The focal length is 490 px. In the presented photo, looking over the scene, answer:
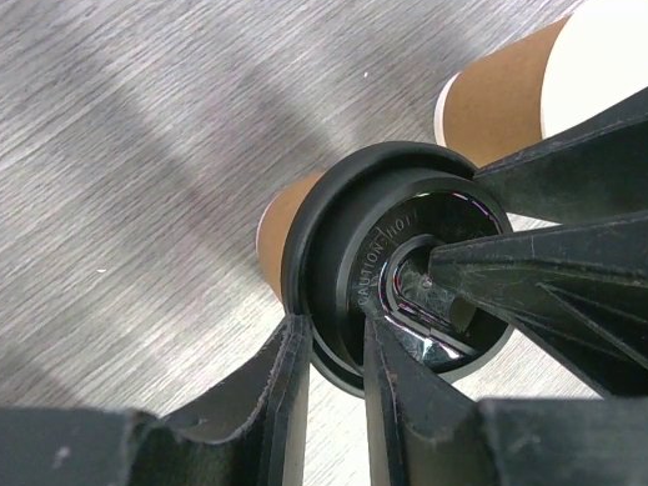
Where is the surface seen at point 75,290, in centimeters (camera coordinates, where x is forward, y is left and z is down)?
(21.2, 10.6, 2.0)

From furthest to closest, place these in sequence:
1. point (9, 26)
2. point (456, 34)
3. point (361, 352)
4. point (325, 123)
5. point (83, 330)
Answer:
point (456, 34) → point (325, 123) → point (83, 330) → point (9, 26) → point (361, 352)

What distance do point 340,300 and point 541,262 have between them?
5.6 cm

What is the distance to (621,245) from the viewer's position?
0.10 metres

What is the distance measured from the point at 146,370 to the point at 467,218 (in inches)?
6.34

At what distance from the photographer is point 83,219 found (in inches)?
8.25

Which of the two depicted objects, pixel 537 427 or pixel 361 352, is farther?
pixel 361 352

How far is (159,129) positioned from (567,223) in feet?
0.55

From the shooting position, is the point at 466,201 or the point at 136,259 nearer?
the point at 466,201

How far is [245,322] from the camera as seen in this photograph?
0.24 metres

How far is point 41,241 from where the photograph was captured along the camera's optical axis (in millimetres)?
205

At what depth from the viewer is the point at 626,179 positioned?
13.2cm

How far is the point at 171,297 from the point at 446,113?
164 millimetres

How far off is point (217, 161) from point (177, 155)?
1.7cm

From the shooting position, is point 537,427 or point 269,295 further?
point 269,295

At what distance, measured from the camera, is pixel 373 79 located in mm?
250

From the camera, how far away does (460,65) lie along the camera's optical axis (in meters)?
0.27

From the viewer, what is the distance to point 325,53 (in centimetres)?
23.9

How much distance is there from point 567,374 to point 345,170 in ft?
0.90

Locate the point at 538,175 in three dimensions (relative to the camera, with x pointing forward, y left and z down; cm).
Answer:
(14.7, -6.5, -2.0)

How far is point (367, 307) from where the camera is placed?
148mm

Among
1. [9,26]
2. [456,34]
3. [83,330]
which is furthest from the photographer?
[456,34]

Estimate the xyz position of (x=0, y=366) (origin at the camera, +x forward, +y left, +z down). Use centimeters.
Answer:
(20.5, 13.4, 5.1)
